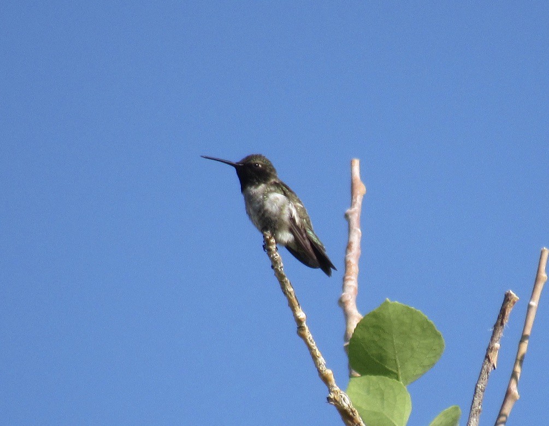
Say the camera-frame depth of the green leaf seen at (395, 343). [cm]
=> 48.6
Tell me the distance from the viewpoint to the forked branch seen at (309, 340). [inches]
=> 19.0
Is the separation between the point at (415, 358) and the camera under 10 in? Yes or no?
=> No.
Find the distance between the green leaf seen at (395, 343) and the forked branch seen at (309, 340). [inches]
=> 1.6
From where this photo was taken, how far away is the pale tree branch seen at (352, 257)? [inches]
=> 21.9
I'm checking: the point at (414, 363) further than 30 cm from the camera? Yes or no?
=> Yes.
